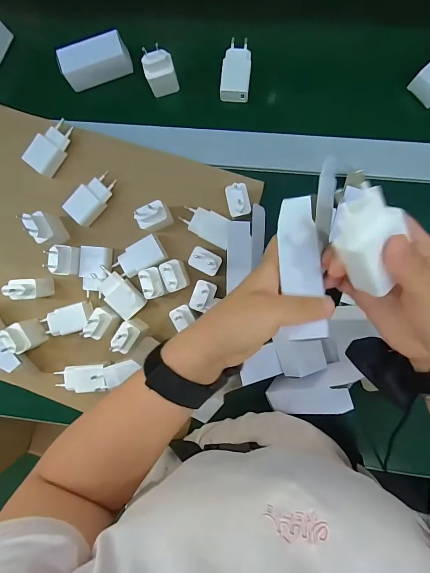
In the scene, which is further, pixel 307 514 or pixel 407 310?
pixel 407 310

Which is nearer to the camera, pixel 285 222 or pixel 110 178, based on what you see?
pixel 285 222

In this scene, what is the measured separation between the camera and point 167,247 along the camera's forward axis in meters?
0.46

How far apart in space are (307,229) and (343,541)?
0.19 meters

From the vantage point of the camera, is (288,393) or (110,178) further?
(110,178)

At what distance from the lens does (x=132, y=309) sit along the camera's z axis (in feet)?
1.43

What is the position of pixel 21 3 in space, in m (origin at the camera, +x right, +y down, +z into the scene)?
(-0.956, -1.400, 1.567)

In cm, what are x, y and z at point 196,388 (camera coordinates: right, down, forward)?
(-1.4, 8.1, 25.2)

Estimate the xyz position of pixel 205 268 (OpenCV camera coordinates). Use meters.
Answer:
(-0.012, -0.023, 0.397)

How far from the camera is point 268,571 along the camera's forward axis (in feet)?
0.52

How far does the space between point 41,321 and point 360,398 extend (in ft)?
1.56

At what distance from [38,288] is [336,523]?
1.374 ft

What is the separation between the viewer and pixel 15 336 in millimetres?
421

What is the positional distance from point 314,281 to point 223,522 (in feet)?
0.54

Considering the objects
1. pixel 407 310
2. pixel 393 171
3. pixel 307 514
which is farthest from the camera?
pixel 393 171

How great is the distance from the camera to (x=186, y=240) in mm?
458

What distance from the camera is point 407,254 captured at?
19.1 centimetres

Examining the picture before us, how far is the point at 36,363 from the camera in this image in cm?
47.7

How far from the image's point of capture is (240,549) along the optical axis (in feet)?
0.55

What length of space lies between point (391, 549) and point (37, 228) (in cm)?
45.7

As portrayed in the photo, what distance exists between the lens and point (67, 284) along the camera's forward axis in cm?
50.7

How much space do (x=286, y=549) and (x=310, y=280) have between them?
0.16 m

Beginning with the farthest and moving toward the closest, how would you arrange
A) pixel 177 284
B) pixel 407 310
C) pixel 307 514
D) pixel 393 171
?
pixel 393 171, pixel 177 284, pixel 407 310, pixel 307 514
